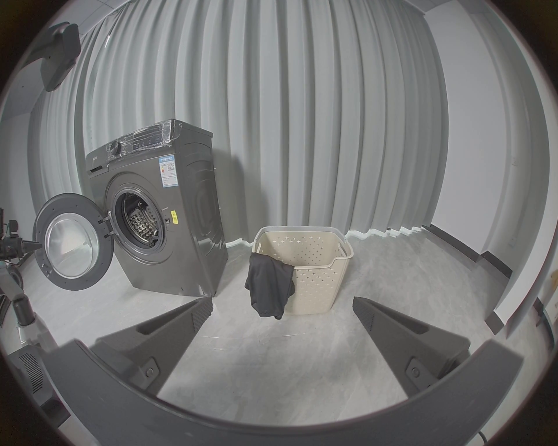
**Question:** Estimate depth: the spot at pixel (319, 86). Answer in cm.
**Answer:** About 80.8 centimeters from the camera.

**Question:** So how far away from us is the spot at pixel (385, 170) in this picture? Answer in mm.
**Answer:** 1102 millimeters from the camera.

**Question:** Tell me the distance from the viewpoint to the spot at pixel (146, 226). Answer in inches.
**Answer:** 27.0 inches.

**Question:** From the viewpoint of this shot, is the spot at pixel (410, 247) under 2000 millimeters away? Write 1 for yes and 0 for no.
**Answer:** 1

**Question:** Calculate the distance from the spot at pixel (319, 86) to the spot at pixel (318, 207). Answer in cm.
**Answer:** It's about 90.9 centimeters.

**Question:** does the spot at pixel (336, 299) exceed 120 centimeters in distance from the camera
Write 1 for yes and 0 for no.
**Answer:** 0

